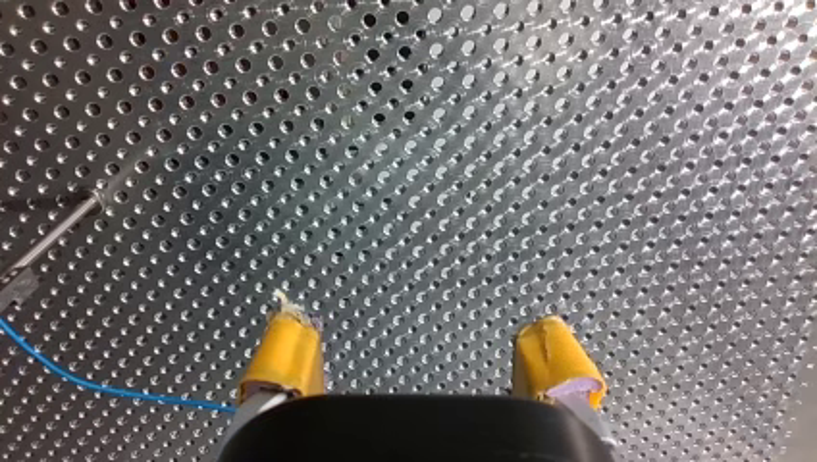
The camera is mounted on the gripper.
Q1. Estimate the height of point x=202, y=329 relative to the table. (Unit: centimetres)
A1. 0.0

